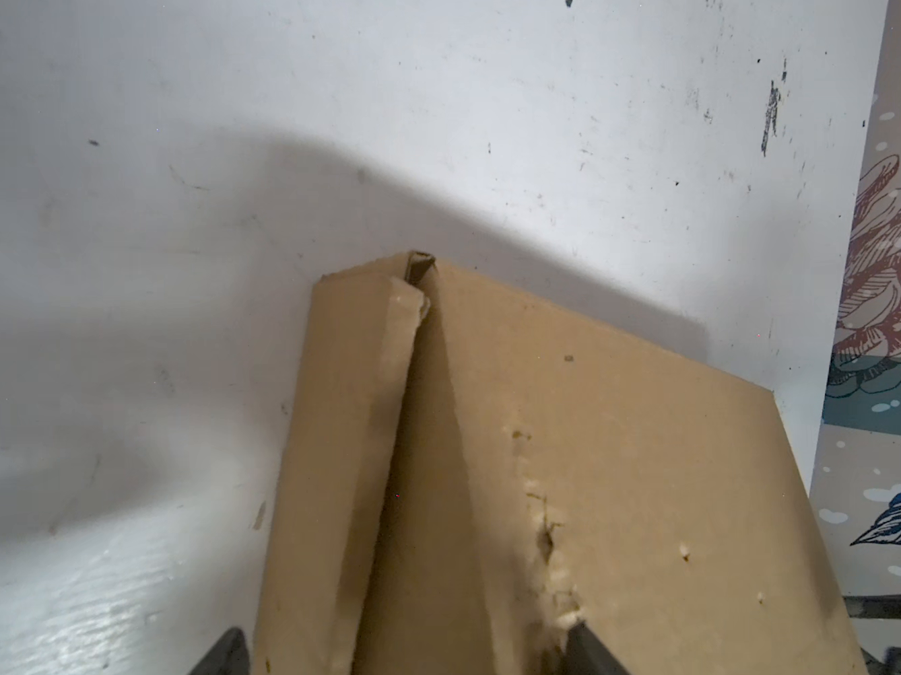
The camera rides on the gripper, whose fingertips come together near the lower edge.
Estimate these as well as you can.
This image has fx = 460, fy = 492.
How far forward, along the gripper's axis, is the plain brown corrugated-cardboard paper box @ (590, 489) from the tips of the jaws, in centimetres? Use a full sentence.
Depth-wise, along the approach, the plain brown corrugated-cardboard paper box @ (590, 489) lies in front of the fingers by 3.8 centimetres.

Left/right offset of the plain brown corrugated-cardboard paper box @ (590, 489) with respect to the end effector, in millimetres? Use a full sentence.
The sideways correction needed to align the end effector with the plain brown corrugated-cardboard paper box @ (590, 489) is 53 millimetres to the right.

